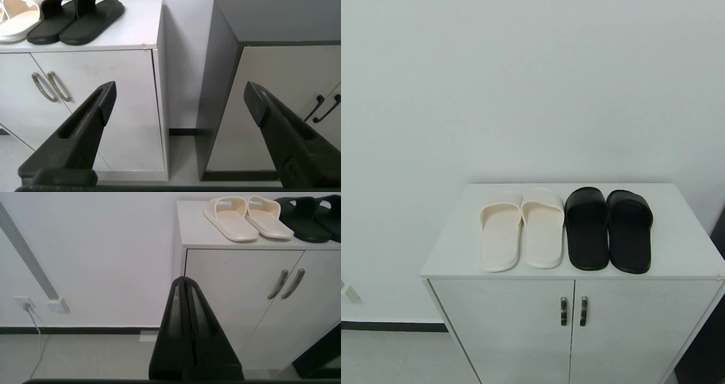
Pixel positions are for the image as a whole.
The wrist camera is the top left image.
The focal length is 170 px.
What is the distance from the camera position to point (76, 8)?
16.36 inches

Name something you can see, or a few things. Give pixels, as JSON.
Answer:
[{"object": "cabinet", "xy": [126, 101]}]

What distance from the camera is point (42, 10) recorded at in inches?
16.27
